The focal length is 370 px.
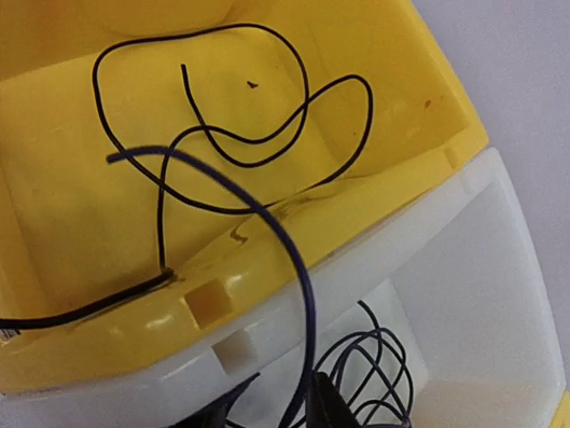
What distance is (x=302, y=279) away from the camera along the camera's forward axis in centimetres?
7.0

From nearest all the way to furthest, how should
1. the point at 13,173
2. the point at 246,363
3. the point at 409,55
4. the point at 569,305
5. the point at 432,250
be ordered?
the point at 246,363
the point at 13,173
the point at 409,55
the point at 432,250
the point at 569,305

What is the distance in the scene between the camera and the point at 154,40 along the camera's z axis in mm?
150

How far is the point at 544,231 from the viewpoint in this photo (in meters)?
0.238

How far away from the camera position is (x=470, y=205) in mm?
135

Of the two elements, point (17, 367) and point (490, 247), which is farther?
point (490, 247)

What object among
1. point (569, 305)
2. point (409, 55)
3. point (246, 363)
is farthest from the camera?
point (569, 305)

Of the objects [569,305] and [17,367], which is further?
[569,305]

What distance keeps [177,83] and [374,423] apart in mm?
184

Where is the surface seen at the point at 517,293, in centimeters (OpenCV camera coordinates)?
(9.4, 3.3, 12.8)

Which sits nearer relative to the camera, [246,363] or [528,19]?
[246,363]

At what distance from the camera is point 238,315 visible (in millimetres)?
64

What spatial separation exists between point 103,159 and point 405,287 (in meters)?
0.149

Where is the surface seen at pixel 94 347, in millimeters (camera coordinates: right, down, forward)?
(-32, 23, 55)

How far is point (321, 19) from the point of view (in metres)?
0.157

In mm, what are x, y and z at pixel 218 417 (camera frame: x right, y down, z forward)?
(-15, 48, 77)

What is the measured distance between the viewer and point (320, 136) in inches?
7.18

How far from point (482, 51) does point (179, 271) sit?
0.848 feet

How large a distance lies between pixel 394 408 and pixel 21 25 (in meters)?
0.238

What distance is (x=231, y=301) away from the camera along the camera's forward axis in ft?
0.209

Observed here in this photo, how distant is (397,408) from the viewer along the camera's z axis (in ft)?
0.549

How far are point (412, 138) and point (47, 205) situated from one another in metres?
0.142
